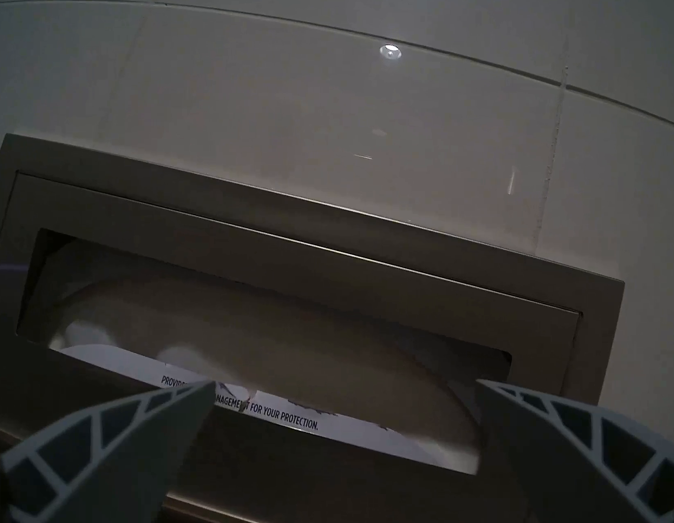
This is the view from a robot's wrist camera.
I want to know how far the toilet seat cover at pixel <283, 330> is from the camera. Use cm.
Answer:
I'd estimate 27.9 centimeters.
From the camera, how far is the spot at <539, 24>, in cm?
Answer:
I'd estimate 25.4 centimeters.
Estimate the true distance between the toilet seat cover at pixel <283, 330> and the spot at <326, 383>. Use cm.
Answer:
About 4.8 centimeters apart.
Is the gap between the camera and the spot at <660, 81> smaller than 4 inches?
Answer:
no
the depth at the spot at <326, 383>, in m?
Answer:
It's 0.269 meters away.
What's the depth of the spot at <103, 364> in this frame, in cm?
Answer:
Around 26.4 centimeters.
